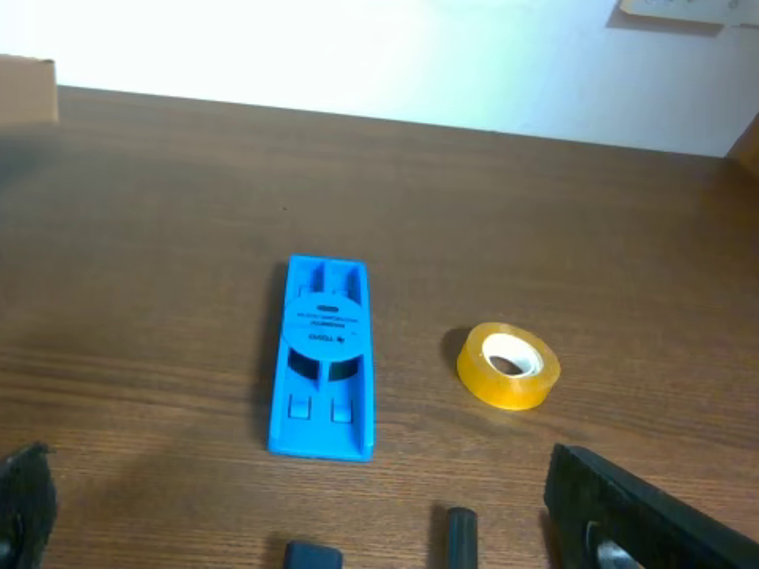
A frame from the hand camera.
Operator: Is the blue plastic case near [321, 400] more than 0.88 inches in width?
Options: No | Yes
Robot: Yes
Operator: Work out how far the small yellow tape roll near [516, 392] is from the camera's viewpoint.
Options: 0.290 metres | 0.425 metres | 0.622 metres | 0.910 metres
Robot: 0.290 metres
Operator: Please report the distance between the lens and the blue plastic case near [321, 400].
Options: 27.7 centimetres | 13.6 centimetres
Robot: 27.7 centimetres
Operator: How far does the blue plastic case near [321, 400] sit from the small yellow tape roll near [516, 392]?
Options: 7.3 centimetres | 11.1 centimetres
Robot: 11.1 centimetres
